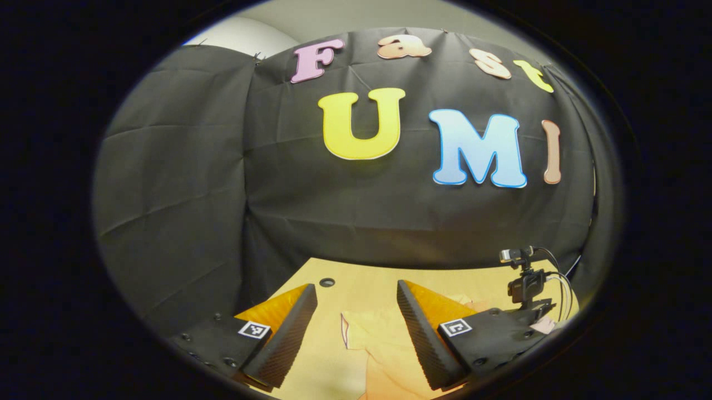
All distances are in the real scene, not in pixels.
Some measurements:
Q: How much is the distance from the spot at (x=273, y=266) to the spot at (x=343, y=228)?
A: 0.565 m
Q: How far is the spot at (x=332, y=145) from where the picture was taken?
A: 0.726 m
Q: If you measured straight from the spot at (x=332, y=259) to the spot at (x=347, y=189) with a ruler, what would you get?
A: 0.370 m
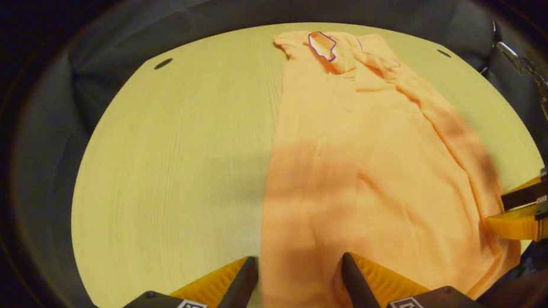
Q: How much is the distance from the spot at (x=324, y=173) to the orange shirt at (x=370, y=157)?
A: 0.053 m
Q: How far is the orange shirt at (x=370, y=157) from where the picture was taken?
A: 0.173 m
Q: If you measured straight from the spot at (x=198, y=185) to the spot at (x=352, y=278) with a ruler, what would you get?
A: 0.171 m
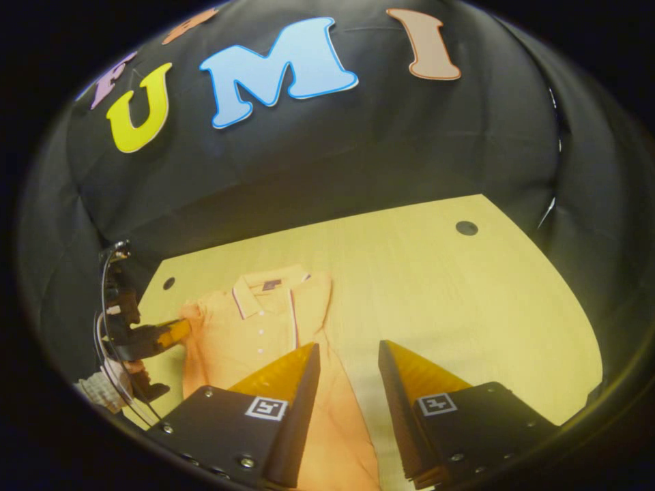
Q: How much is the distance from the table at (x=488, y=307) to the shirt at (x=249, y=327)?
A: 0.435 m
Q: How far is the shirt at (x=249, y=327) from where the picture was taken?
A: 0.377 m
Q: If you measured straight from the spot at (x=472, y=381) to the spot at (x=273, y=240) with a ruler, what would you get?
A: 0.595 m
